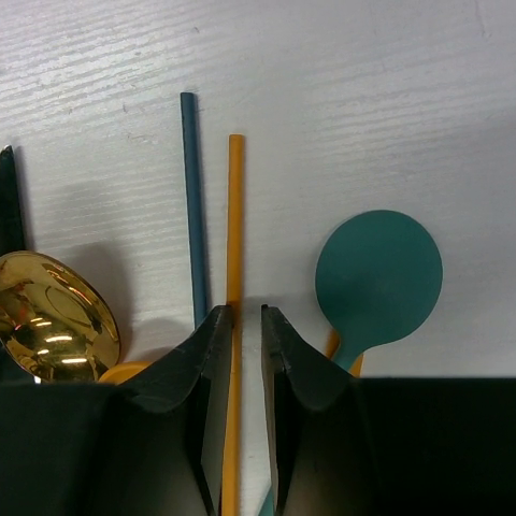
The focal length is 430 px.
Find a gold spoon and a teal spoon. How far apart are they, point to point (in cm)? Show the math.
Gold spoon: at (53, 323), depth ≈ 13.5 cm
Teal spoon: at (378, 274), depth ≈ 14.2 cm
Gap in the image plane ≈ 10.7 cm
Depth gap = 14.2 − 13.5 = 0.7 cm
Straight-line distance = √(gap in the image plane² + depth gap²) = √(10.7² + 0.7²) = 10.7 cm
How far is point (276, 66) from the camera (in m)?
0.130
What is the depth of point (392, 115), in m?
0.132
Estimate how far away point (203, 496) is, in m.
0.073
